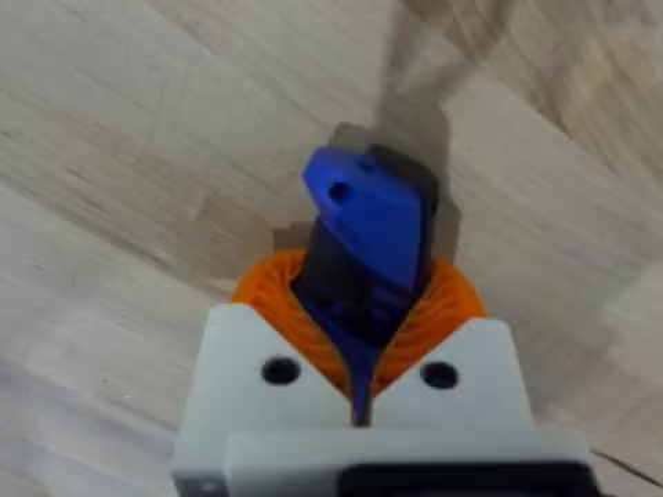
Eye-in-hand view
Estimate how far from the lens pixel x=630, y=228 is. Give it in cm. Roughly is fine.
Roughly 19cm.
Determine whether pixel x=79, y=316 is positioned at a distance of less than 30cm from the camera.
yes
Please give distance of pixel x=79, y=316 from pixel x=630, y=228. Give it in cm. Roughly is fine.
I'd say 23cm.
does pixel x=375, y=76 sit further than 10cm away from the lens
yes
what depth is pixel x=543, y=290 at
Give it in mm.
Looks like 205mm.
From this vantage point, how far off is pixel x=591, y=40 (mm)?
Close to 156mm.
